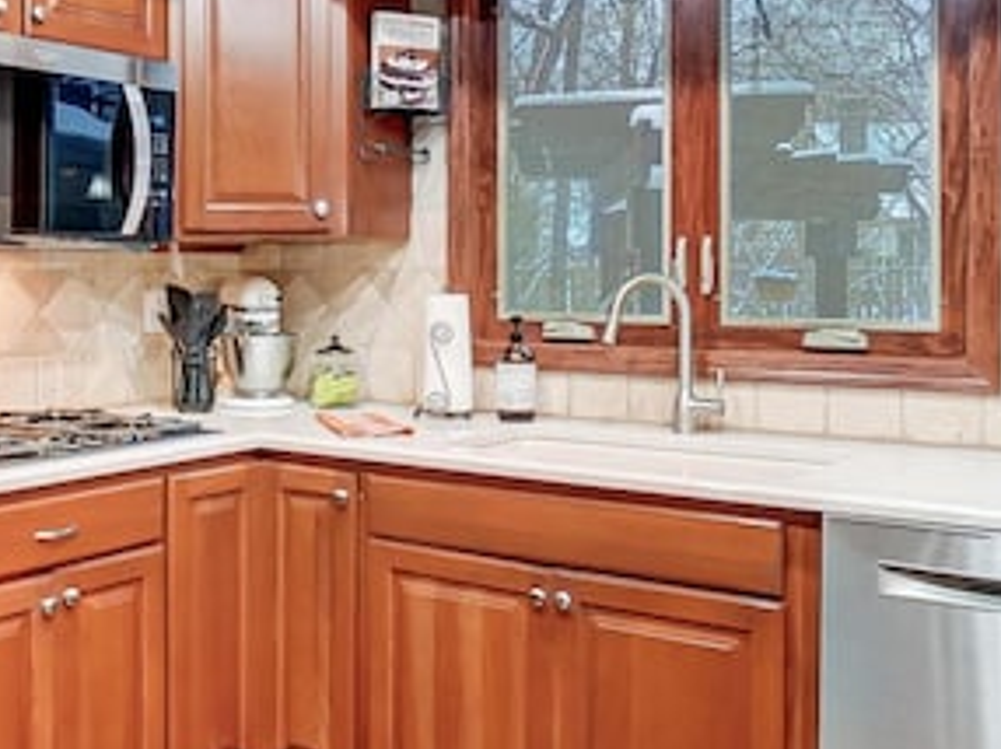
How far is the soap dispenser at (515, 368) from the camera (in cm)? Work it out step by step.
Endpoints: (516, 315), (515, 421)
True span ~ 26.0 cm
Span in the image = sqrt((516 - 515)**2 + (421 - 315)**2) = 106 px
Focal length ~ 1230 px
Depth = focal length * true span / span in the image = 1230 * 26.0 / 106 = 301.7 cm
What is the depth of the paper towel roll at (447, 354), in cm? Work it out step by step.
Endpoints: (447, 292), (447, 416)
True span ~ 31.7 cm
Span in the image = 416 - 292 = 124 px
Depth = focal length * true span / span in the image = 1230 * 31.7 / 124 = 314.4 cm
